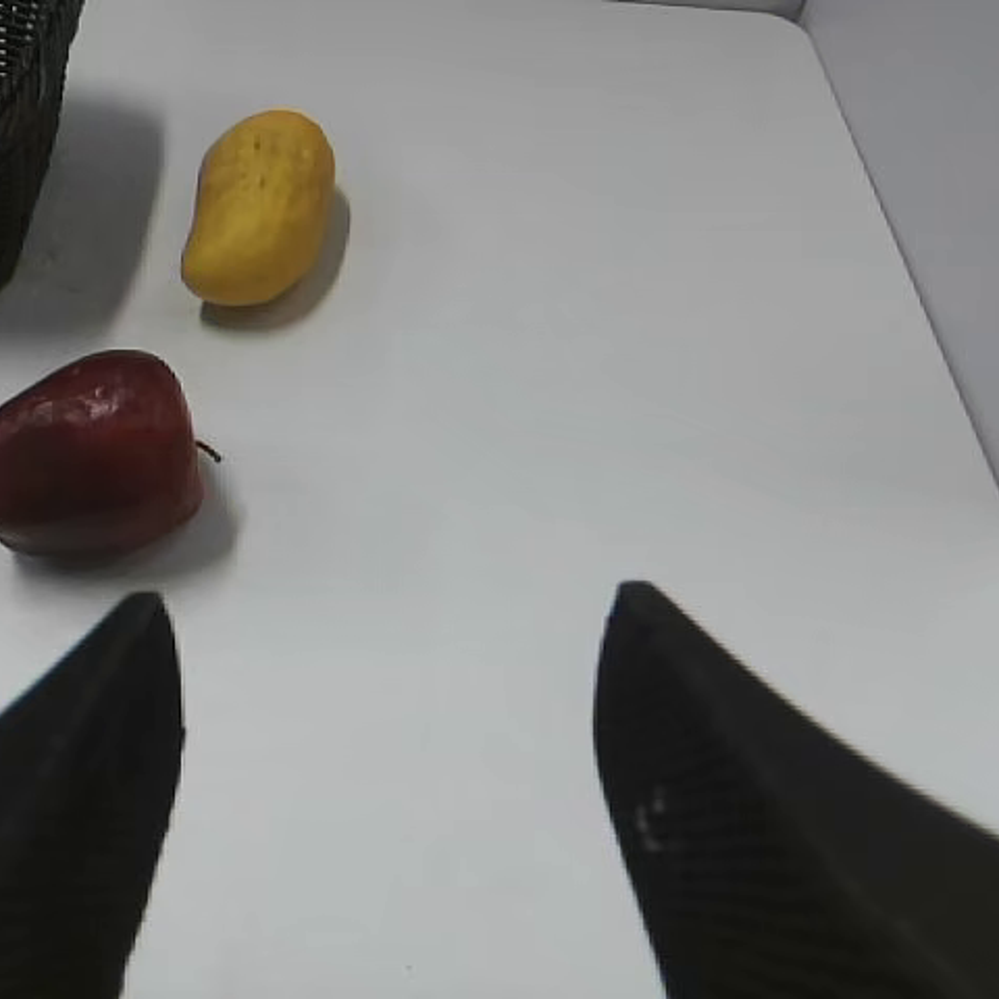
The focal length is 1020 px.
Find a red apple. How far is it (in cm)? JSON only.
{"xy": [80, 469], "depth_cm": 33.7}
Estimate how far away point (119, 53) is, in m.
0.585
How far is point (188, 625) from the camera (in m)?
0.366
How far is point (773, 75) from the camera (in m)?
0.623
